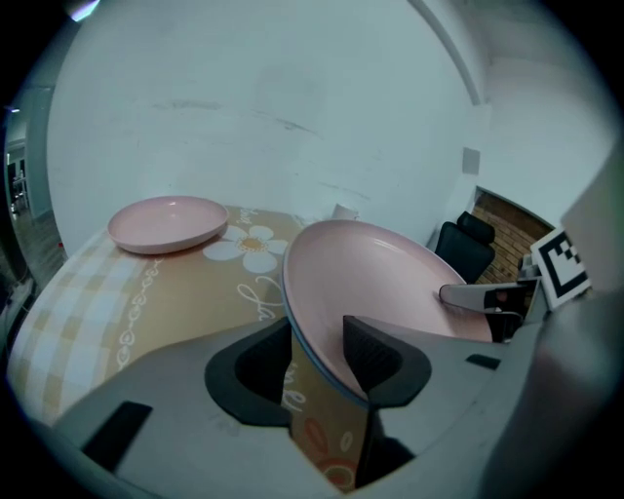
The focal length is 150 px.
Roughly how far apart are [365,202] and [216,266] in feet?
2.043

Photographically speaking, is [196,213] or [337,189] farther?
[337,189]

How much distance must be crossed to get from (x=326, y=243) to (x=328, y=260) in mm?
21

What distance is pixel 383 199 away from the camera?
67.3 centimetres

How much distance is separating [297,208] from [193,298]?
0.442m

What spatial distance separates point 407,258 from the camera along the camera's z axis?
191 millimetres

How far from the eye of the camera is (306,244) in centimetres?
14.8

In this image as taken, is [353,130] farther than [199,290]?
Yes

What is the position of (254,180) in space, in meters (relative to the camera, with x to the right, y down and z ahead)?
(-0.188, -0.207, 0.418)

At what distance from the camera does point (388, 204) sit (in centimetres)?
70.3

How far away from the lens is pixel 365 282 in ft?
0.510

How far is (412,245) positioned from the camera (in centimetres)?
19.2

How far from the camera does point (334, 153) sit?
1.538 ft

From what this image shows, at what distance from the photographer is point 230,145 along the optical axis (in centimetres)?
33.6

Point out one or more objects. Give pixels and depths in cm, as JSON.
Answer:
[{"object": "white wall", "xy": [293, 116], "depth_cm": 35.6}]

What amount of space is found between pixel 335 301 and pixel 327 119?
54.0cm

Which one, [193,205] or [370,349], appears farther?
[193,205]

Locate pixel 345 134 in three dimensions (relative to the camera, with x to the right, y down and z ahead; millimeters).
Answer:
(109, -399, 444)
